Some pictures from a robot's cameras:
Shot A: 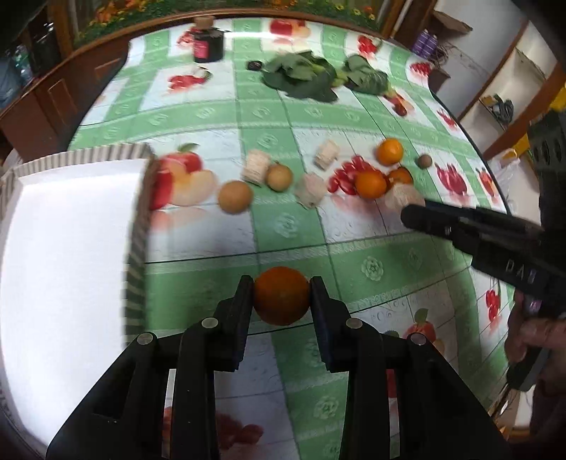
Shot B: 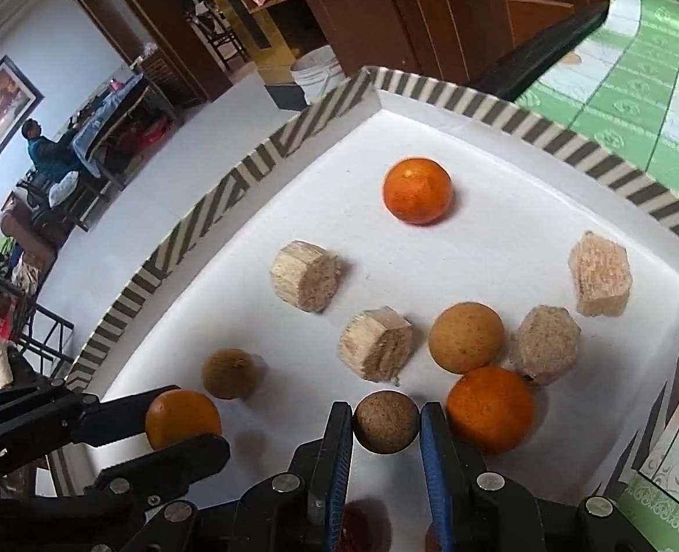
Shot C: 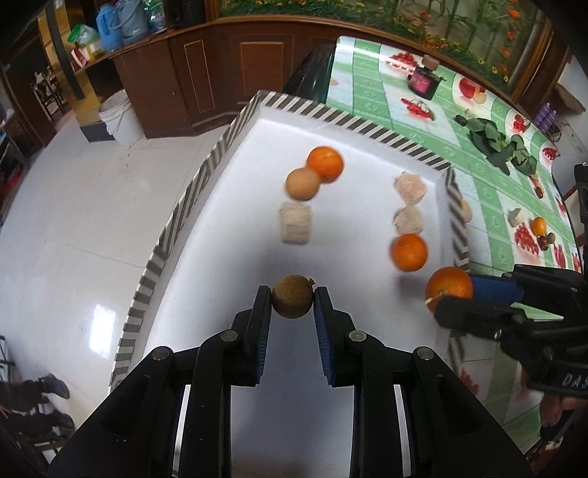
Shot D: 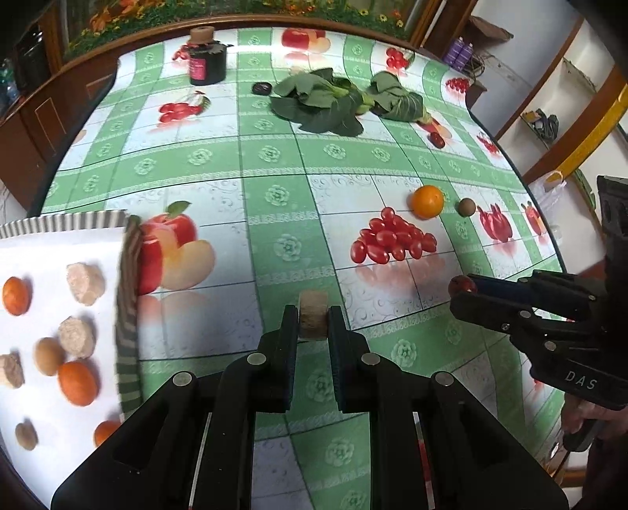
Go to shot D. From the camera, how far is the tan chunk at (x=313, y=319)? 121 mm.
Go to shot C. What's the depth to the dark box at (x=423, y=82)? 301 mm.
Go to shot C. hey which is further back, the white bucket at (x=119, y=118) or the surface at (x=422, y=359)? The white bucket at (x=119, y=118).
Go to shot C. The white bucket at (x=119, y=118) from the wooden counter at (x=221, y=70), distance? 763 mm.
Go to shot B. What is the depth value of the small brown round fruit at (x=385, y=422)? 106 mm.
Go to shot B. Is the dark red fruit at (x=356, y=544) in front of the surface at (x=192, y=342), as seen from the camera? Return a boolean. True
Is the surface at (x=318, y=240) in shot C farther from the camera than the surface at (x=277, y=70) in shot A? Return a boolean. False
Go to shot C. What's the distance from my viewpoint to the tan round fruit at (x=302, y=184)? 171 mm.
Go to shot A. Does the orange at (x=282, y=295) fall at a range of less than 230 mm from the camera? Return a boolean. True
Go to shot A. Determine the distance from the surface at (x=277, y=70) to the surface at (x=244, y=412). 407 mm.
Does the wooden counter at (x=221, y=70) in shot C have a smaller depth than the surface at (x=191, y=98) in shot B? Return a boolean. True
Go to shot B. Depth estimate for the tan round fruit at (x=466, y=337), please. 115 mm.
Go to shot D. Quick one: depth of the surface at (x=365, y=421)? 136 mm.
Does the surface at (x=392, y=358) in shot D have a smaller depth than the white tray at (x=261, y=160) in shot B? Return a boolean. True
